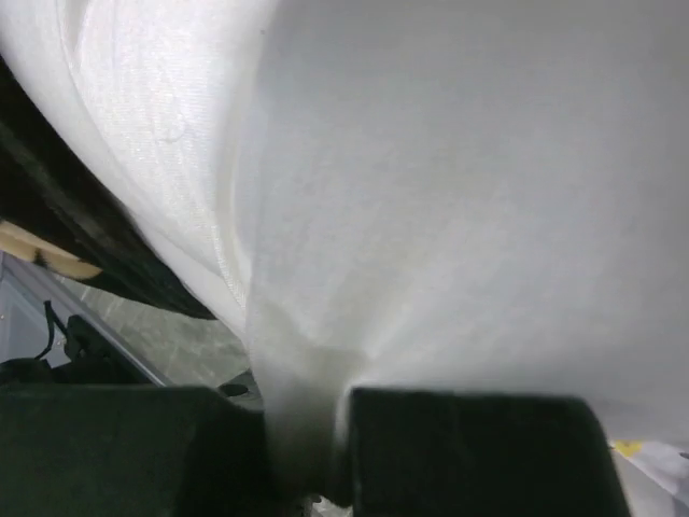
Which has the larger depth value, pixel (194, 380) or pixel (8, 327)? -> pixel (8, 327)
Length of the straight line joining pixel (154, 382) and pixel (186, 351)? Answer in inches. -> 2.8
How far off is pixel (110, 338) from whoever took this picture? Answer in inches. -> 22.1
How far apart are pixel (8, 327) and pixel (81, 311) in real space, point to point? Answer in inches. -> 9.3
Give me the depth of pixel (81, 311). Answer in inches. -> 23.2
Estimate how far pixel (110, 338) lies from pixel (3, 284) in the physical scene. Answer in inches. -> 11.2
